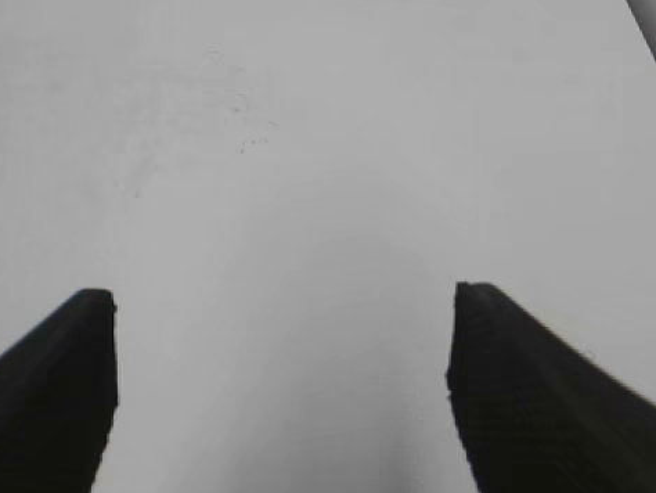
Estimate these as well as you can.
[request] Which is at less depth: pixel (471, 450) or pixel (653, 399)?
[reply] Pixel (471, 450).
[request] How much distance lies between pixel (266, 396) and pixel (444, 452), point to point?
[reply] 9 centimetres.
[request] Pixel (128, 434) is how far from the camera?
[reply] 34 centimetres.
